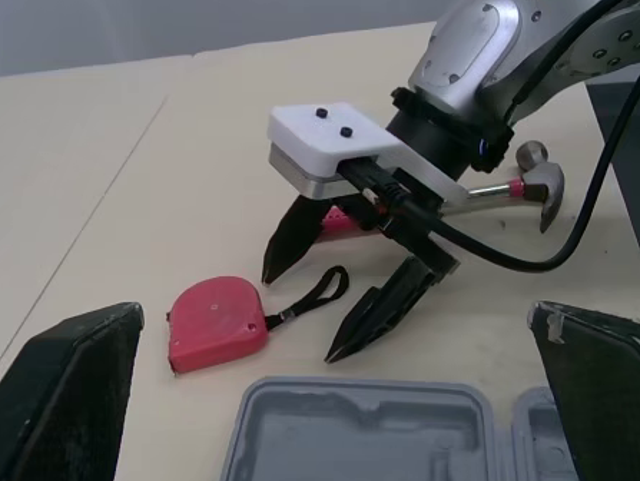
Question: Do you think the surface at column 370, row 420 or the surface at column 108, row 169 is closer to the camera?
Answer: surface at column 370, row 420

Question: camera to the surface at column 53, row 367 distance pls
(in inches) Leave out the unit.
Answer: 2.7

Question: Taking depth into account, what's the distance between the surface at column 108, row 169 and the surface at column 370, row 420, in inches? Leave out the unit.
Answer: 13.9

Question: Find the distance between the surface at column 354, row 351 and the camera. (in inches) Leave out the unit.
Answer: 12.1

